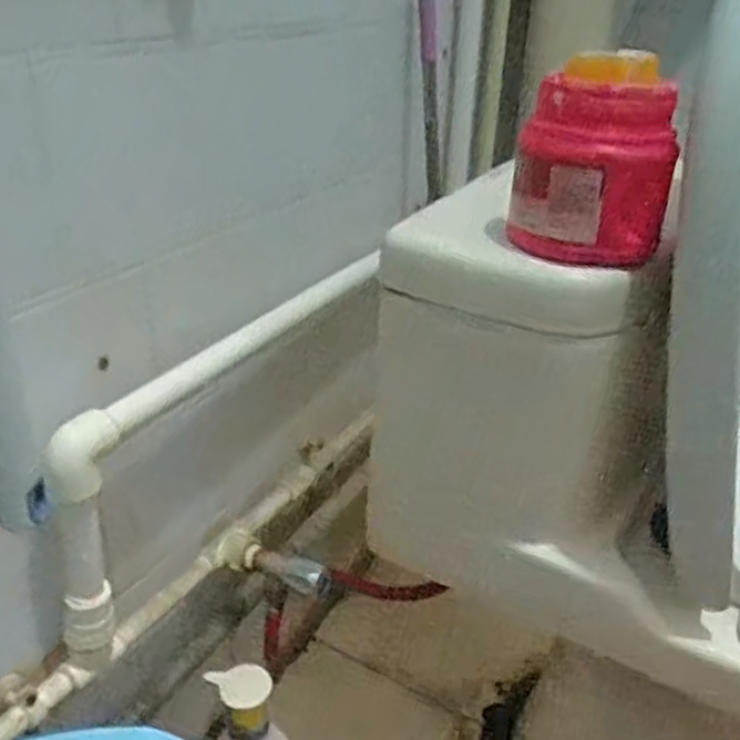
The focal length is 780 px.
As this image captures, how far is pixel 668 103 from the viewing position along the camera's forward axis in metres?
0.487

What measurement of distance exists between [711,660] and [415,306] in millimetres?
321

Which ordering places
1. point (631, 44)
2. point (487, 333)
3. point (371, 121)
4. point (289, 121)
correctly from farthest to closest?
point (289, 121) > point (371, 121) > point (487, 333) > point (631, 44)

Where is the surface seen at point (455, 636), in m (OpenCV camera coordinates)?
(0.113, 0.351, 1.023)

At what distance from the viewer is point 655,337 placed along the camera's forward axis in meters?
0.525

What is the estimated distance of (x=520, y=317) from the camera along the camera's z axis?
1.694 ft

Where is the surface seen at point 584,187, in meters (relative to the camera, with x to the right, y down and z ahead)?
(0.130, -0.111, 0.472)

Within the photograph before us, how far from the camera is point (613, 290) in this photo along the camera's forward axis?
1.626 ft

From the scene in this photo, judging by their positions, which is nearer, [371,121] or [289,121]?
[371,121]

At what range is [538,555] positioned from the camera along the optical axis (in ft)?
1.900

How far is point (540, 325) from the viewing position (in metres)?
0.514

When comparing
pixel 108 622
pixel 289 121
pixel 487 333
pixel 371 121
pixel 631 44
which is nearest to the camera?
pixel 631 44

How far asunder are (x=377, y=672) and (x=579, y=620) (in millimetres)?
501

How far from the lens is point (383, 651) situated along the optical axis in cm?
103.1

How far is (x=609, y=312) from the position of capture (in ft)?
1.643

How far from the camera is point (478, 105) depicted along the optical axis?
1092mm

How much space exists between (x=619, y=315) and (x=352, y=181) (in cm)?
63.9

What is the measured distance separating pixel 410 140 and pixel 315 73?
0.442ft

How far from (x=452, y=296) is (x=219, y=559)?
367mm

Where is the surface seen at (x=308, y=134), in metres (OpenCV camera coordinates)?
(-0.078, -0.300, 0.991)

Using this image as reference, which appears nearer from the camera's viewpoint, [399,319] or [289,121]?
[399,319]

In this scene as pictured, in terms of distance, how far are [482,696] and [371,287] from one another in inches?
24.96

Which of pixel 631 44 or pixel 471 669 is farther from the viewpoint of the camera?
pixel 471 669
